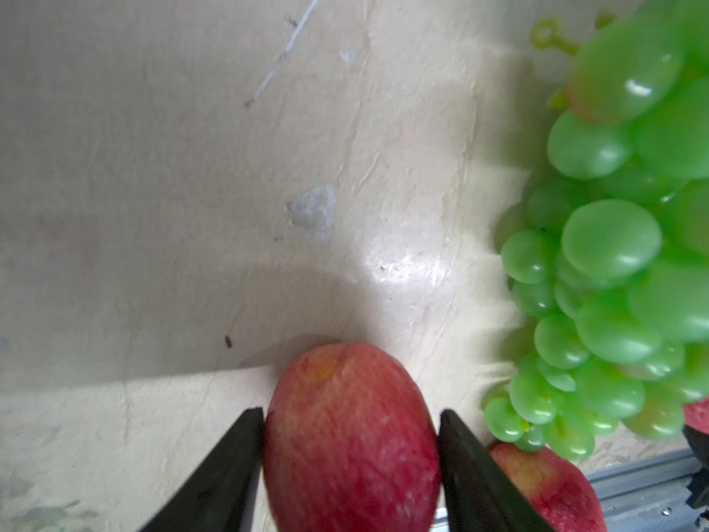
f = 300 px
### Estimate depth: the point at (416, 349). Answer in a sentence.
The distance between the lens and the point at (416, 349) is 5.2 in.

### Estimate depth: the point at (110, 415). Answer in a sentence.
The distance between the lens and the point at (110, 415) is 4.2 in.

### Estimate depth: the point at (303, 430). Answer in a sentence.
The distance between the lens and the point at (303, 430) is 3.1 in.

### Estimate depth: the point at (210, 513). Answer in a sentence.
The distance between the lens and the point at (210, 513) is 2.4 in.

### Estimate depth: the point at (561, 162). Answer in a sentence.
The distance between the lens and the point at (561, 162) is 3.1 in.

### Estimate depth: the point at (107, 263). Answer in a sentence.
The distance between the lens and the point at (107, 263) is 3.4 in.

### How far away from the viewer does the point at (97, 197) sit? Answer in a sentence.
The point at (97, 197) has a depth from the camera of 3.1 in.

